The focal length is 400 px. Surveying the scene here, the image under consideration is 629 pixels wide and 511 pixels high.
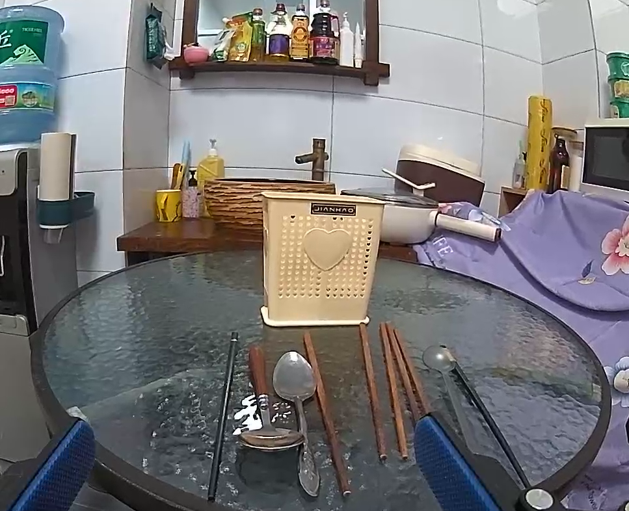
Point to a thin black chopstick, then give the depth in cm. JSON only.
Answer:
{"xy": [224, 411], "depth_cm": 29.2}

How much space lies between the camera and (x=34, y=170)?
765 millimetres

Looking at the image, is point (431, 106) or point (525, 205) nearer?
point (525, 205)

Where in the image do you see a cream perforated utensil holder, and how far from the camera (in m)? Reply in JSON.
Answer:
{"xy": [322, 268], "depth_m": 0.471}

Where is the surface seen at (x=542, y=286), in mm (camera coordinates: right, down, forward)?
(562, 58, 862)

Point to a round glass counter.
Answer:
(140, 320)

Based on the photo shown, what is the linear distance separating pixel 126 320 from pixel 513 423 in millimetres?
449

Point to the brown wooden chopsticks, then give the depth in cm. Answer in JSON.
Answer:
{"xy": [392, 393], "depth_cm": 33.5}

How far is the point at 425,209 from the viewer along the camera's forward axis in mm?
1030

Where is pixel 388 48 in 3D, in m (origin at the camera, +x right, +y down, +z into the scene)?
(0.299, -0.779, 1.345)

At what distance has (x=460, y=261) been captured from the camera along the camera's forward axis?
1000 millimetres

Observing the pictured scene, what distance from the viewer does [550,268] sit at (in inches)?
36.01

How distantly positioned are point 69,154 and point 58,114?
28.5 centimetres

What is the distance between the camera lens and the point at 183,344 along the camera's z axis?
0.40 meters

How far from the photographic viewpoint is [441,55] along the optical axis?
53.42 inches

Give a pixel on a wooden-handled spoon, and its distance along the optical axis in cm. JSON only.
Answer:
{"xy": [259, 372], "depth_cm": 34.8}

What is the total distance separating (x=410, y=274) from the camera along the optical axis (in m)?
0.79

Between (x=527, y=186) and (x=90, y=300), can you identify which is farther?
(x=527, y=186)

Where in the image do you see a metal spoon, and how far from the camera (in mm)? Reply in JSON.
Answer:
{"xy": [296, 398], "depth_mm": 318}

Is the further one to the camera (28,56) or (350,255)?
(28,56)

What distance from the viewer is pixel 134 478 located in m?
0.20

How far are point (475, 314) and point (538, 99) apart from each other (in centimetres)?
111.0

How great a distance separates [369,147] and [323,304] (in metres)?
1.06
